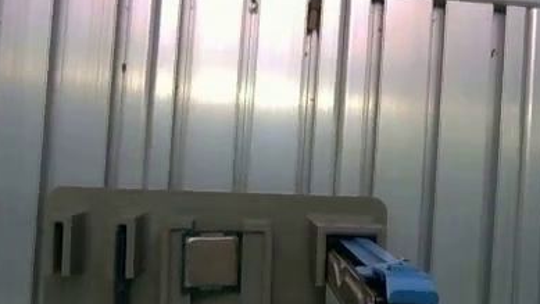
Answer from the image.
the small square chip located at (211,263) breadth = 3.1 cm.
